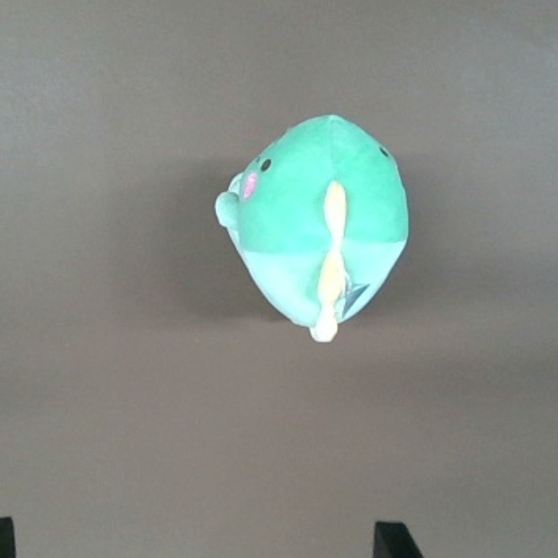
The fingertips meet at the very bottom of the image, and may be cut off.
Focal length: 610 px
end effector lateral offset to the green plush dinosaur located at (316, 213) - Right: 5.4 centimeters
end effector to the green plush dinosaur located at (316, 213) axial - 18.3 centimeters
